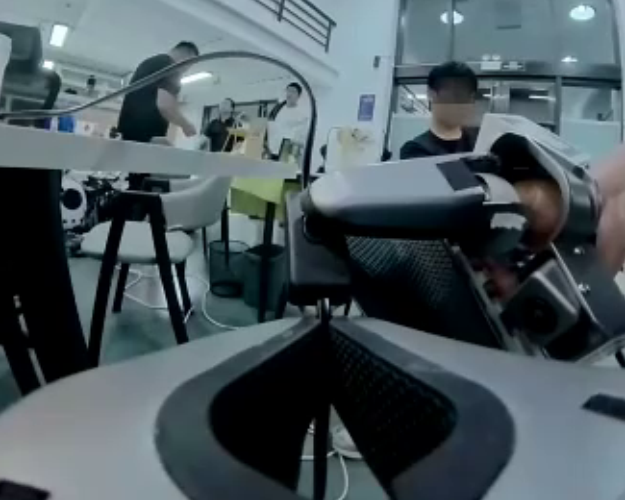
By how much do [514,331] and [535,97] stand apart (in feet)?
15.203

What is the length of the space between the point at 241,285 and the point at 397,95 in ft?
13.704

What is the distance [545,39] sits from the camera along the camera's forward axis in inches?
107.94

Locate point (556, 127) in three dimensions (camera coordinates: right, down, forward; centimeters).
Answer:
(331.2, -146.7, 296.0)

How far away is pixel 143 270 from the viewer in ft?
5.627

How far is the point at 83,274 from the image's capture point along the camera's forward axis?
5.123 feet

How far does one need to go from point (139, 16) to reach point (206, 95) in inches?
94.94

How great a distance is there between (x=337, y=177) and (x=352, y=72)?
16.825ft

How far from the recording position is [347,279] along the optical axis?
0.115m

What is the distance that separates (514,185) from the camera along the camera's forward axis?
13.3cm

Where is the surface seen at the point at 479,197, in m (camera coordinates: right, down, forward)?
(0.071, -0.020, 0.112)

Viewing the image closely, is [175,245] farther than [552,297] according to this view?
Yes

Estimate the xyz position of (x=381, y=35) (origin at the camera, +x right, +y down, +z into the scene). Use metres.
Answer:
(1.148, -3.461, 3.835)

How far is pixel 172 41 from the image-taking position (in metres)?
3.174

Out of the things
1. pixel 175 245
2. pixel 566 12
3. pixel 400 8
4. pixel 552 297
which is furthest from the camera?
pixel 400 8

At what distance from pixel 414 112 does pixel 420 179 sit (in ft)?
15.825

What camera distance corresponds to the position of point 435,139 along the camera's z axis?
1046 mm

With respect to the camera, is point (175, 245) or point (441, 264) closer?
point (441, 264)

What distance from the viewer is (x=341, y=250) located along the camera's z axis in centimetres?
12.3

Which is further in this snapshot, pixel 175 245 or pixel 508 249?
pixel 175 245

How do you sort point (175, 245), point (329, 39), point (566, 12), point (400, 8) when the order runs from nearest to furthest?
point (175, 245) < point (566, 12) < point (400, 8) < point (329, 39)

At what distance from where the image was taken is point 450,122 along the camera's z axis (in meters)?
1.022

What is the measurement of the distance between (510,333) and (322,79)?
5.099 meters
